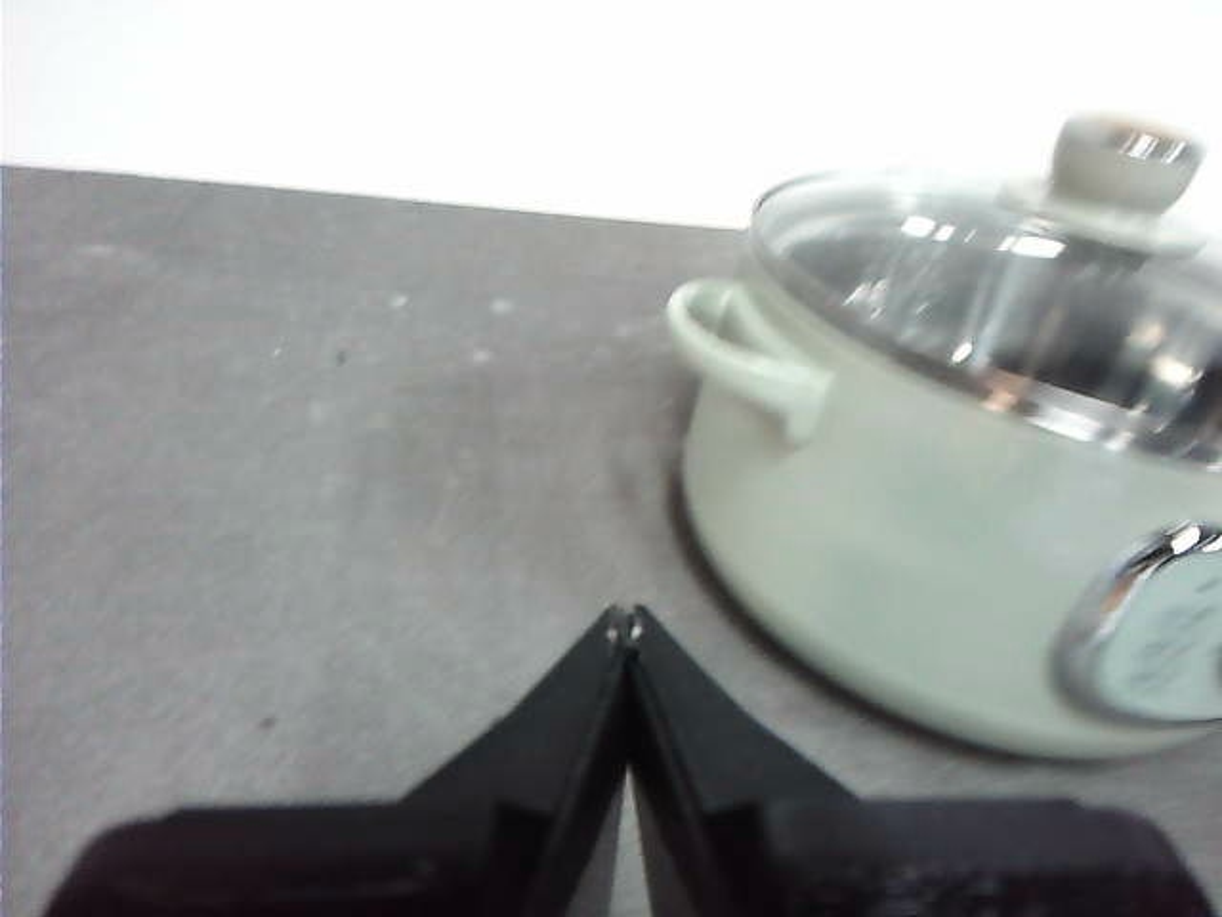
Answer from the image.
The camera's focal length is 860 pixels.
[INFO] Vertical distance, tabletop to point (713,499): 4.7 cm
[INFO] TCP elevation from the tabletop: 14.3 cm
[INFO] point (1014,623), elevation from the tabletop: 7.3 cm
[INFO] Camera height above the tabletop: 23.7 cm
